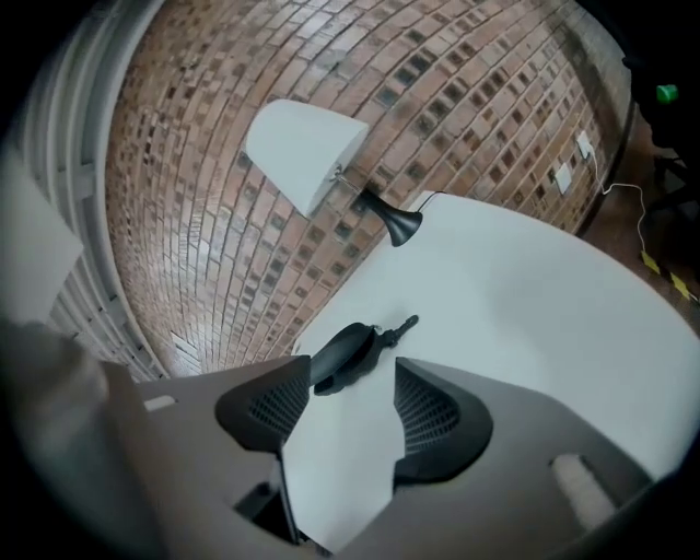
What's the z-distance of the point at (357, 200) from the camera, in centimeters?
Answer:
43.1 cm from the camera.
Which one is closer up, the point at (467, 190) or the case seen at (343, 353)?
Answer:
The nearer one is the case seen at (343, 353).
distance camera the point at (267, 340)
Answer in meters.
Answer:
About 0.813 m.
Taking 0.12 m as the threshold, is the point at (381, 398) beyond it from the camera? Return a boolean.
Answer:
True
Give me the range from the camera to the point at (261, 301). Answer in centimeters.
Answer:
That's 65.6 cm.
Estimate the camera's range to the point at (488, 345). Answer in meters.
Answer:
About 0.111 m.
